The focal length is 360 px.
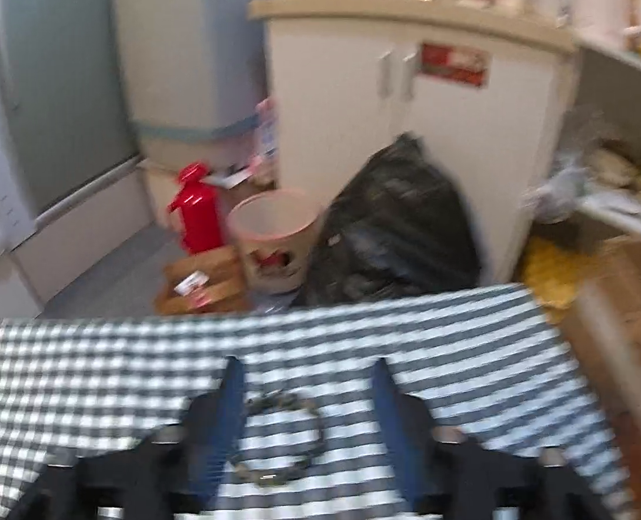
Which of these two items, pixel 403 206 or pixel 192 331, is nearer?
pixel 192 331

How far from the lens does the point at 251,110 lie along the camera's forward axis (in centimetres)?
97.4

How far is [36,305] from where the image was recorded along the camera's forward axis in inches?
37.74

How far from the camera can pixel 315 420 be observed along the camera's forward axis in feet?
0.815

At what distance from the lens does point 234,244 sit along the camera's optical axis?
3.546 feet

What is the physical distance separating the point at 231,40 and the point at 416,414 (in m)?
0.984

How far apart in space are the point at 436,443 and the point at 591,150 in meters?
0.921

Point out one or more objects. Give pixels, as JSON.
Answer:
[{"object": "bead bracelet", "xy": [281, 435]}]

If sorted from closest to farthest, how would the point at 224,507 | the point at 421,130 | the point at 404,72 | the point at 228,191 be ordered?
the point at 224,507 → the point at 404,72 → the point at 421,130 → the point at 228,191

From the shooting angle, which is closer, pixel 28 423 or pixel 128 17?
pixel 28 423

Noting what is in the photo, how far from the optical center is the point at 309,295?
2.881 feet

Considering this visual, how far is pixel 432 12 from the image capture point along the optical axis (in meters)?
0.569

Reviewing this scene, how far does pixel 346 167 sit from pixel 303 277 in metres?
0.322

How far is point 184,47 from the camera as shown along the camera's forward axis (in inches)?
31.38

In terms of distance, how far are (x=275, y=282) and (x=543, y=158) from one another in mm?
749

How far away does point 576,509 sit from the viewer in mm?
49

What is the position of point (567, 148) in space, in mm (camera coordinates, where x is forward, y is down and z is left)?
(656, -256, -559)

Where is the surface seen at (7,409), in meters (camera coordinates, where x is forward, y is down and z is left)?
(0.221, 0.136, 0.291)
